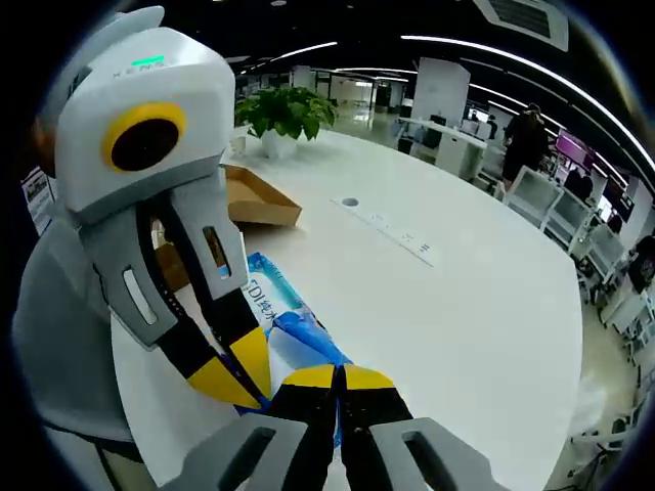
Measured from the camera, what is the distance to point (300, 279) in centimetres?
33.3

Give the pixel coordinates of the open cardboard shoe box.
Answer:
(258, 198)

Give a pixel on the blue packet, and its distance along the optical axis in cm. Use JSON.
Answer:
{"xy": [274, 305], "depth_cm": 25.7}

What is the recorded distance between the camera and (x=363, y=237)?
0.417 meters

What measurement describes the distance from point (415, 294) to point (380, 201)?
29.4cm

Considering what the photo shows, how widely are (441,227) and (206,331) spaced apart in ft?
1.692

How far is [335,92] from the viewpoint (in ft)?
16.397

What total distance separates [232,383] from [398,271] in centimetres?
31.7

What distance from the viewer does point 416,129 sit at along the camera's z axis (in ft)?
12.326

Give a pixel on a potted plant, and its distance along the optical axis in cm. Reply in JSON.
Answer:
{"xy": [284, 109], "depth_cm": 57.8}

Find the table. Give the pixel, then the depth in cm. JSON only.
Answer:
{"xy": [471, 307], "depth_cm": 31.0}

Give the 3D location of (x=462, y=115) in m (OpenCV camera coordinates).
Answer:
(3.023, -3.598, 3.697)

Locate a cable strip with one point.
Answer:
(395, 233)

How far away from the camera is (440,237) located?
43.9 cm

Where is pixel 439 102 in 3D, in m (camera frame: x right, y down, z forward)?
(2.495, -3.927, 3.785)

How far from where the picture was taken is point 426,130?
3.716m

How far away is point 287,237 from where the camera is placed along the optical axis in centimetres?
40.2

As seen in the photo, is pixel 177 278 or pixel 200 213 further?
pixel 177 278

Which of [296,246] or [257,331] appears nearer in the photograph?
[257,331]

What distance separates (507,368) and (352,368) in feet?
0.991

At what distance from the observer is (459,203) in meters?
0.584

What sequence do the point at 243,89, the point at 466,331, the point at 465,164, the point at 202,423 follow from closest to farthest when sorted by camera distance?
the point at 202,423, the point at 466,331, the point at 465,164, the point at 243,89
